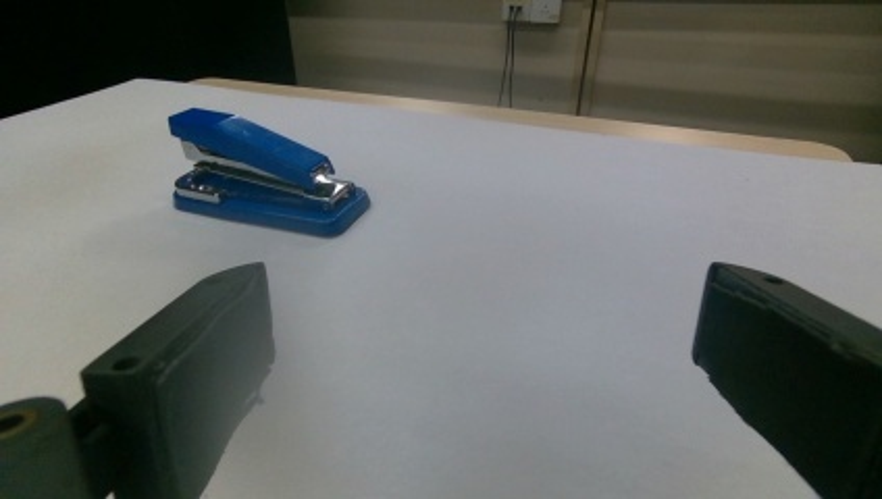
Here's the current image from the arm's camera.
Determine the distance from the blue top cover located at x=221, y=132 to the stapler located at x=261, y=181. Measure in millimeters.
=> 38
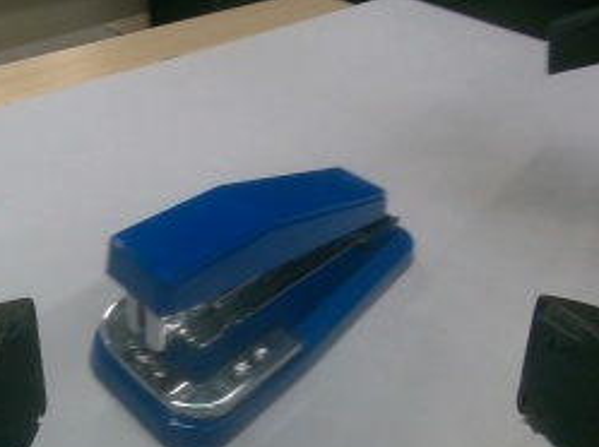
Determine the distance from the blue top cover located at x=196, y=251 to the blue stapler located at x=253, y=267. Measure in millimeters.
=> 22
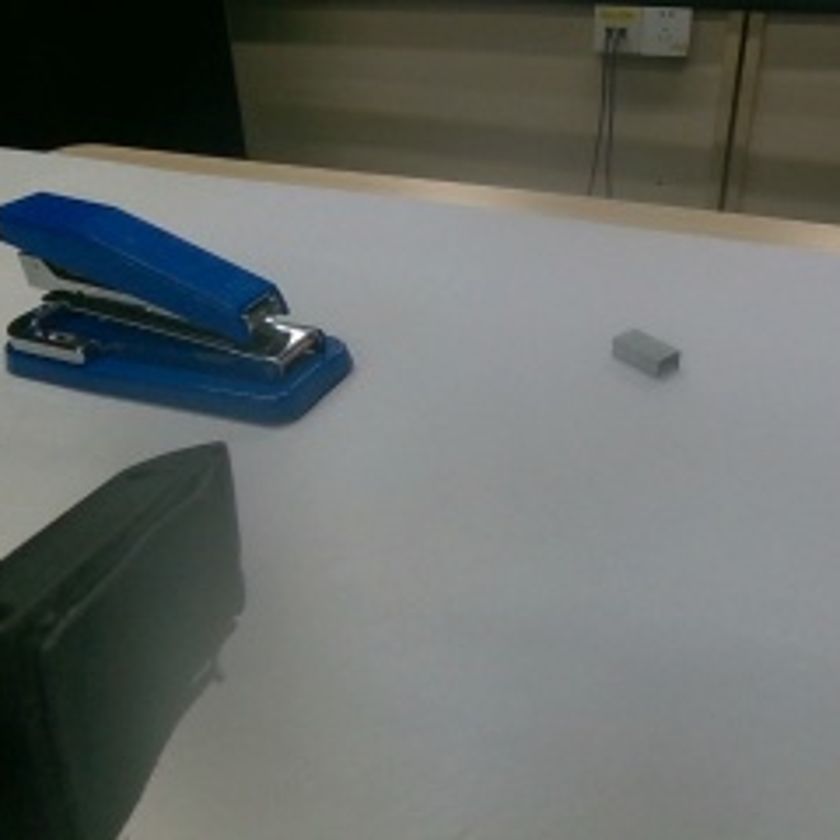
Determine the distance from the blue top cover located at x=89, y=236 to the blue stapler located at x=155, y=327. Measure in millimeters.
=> 38
